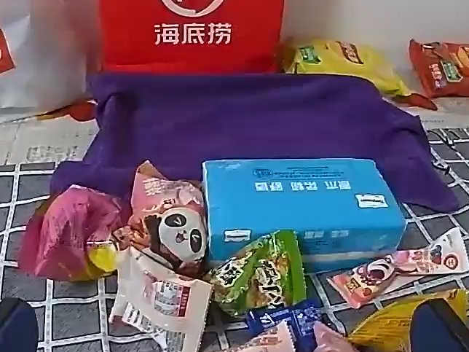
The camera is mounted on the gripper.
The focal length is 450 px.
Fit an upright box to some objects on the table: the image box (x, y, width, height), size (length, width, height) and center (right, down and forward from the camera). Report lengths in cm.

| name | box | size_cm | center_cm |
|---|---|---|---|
| green snack packet | [208, 230, 97, 85] | [6.8, 4.1, 4.7] | [1.4, 7.8, 31.3] |

